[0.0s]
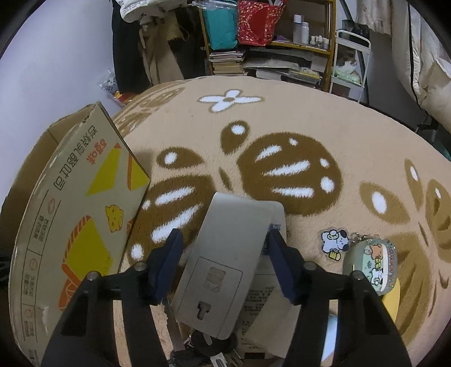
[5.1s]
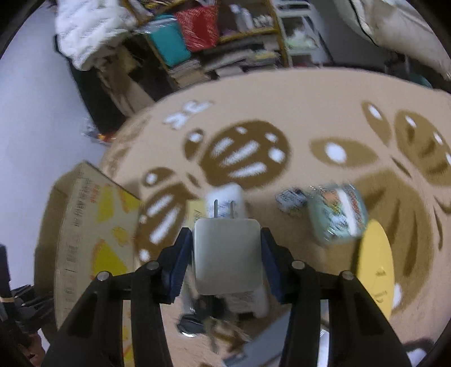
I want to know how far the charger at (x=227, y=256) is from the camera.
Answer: 10.3cm
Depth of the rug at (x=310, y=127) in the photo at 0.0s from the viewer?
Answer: 21.6cm
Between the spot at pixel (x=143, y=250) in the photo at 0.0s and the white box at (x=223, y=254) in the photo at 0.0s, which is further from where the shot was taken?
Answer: the spot at pixel (x=143, y=250) in the photo at 0.0s
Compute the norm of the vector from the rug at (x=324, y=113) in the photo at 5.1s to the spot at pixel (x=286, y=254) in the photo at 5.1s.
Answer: 22.5cm
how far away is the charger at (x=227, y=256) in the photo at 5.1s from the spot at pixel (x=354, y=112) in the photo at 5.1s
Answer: 26.5cm
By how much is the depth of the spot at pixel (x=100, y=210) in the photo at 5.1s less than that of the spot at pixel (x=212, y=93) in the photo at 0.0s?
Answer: 14.3cm
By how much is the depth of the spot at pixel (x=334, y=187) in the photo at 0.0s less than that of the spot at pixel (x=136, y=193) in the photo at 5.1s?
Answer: 9.2cm
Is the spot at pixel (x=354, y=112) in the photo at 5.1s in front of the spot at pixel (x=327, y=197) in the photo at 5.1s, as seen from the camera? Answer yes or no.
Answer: no
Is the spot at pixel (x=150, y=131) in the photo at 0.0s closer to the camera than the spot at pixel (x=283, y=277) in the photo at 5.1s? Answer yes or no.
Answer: no
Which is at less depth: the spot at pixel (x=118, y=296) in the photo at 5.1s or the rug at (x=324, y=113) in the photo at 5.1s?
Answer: the spot at pixel (x=118, y=296) in the photo at 5.1s
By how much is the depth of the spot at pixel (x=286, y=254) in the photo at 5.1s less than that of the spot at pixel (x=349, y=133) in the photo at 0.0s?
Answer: 12.7cm
